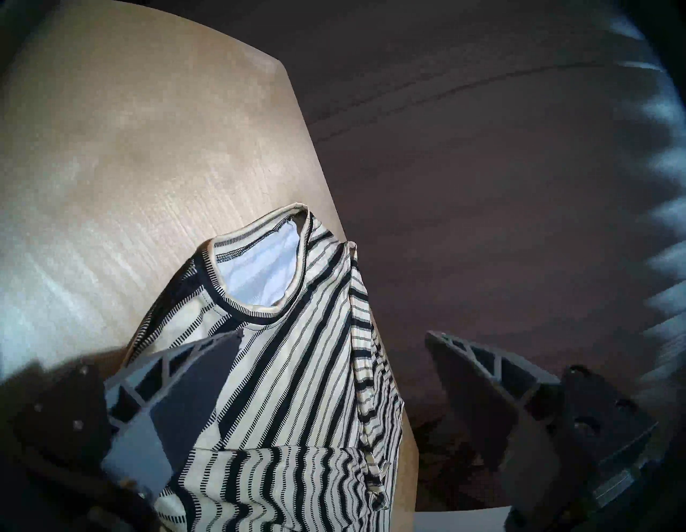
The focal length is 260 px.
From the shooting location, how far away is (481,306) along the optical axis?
43.19 inches

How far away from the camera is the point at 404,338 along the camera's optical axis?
125.7 centimetres

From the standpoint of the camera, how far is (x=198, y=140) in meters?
0.230

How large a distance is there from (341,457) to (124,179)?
15.32 inches

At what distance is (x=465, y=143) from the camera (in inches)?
34.57

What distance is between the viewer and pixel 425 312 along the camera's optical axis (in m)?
1.173

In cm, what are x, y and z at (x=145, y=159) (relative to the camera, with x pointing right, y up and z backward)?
(-14.6, 7.9, -17.5)

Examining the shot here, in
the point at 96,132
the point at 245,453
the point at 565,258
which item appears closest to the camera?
the point at 96,132

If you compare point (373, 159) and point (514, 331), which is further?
point (514, 331)

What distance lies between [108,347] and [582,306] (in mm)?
1485

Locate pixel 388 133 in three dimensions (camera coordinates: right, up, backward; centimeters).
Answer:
(18.3, 48.2, -92.9)

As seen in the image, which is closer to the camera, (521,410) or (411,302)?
(521,410)

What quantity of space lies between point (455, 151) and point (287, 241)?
2.743 feet

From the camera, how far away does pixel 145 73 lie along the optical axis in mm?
177

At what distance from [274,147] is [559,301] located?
1.266 meters

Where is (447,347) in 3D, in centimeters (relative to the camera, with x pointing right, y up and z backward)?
(3.9, -3.0, -9.0)

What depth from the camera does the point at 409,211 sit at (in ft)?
3.348

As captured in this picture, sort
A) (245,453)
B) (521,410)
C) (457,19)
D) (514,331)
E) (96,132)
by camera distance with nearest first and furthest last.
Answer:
(521,410) → (96,132) → (245,453) → (457,19) → (514,331)

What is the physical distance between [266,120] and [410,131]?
2.354ft

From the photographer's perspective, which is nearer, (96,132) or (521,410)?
(521,410)

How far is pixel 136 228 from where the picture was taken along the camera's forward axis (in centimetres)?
16.3

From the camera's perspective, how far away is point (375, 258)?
113.5cm

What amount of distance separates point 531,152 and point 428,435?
139.6 centimetres
